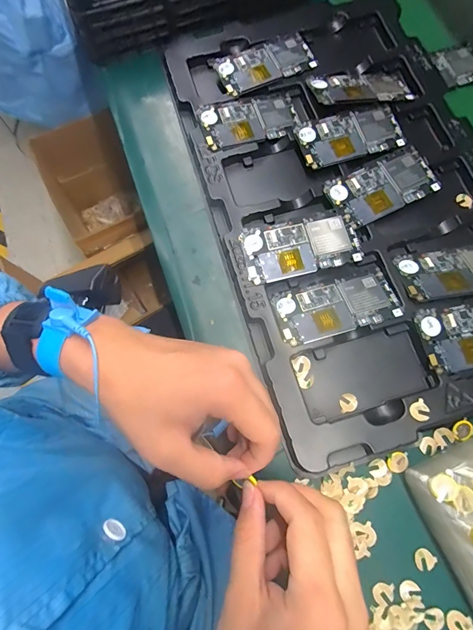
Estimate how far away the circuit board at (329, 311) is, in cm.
36.7
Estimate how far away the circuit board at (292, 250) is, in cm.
38.3
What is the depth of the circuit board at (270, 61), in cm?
45.8
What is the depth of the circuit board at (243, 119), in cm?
43.3
